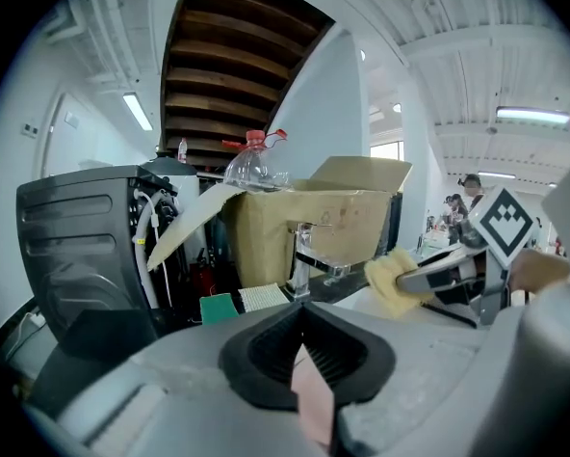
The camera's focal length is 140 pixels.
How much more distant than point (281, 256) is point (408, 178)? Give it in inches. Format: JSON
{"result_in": 28.0}
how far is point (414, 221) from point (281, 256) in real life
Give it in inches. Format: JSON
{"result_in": 54.9}
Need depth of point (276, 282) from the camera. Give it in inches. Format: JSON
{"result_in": 14.0}
